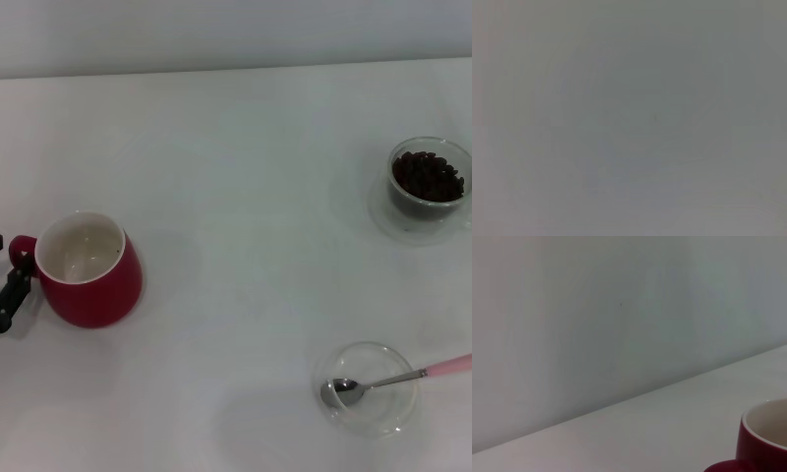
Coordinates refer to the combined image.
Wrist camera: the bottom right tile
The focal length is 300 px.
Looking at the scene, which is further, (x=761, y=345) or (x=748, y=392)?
(x=761, y=345)

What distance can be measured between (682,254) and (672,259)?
0.024 meters

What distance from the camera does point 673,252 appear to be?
0.503 metres

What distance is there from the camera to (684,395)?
0.527m

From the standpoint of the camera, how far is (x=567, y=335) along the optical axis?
0.450 m

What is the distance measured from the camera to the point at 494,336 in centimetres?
40.4

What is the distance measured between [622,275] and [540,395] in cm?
22.5

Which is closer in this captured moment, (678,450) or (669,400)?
(678,450)

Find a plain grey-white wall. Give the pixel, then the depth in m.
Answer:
(620, 309), 0.482 m

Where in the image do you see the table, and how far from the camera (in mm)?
[644, 433], 425 mm

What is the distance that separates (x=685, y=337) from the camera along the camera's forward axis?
57.6 centimetres

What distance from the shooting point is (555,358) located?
452mm

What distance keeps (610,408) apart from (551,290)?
0.715ft

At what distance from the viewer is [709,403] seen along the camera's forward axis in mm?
486

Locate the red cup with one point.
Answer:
(762, 443)

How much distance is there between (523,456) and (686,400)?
26.5 centimetres

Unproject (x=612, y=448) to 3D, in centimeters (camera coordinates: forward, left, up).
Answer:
(39.9, 1.9, -12.4)

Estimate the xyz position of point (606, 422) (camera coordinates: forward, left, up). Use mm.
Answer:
(468, 31, -106)

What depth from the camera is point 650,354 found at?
1.779 ft

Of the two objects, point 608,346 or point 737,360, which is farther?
point 737,360
